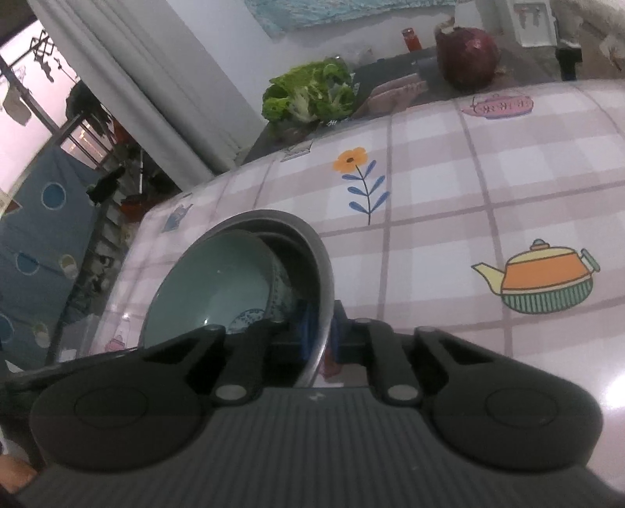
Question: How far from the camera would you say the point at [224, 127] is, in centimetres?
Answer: 157.9

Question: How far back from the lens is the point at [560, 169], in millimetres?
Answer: 145

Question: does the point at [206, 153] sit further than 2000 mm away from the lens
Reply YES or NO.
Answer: NO

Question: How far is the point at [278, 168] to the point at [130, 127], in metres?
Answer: 1.384

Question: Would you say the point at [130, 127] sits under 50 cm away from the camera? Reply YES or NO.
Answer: NO

